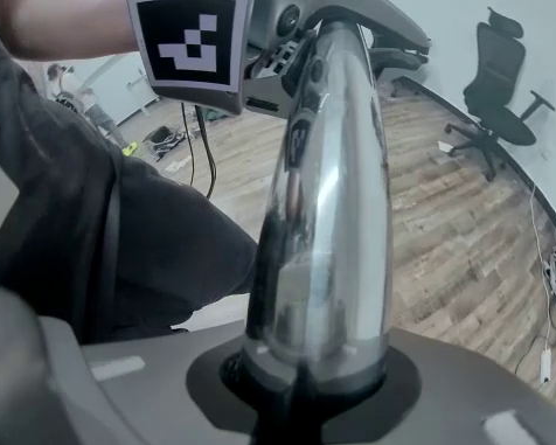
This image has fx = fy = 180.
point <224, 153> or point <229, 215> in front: point <229, 215>
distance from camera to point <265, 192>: 119 centimetres
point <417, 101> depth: 139 centimetres
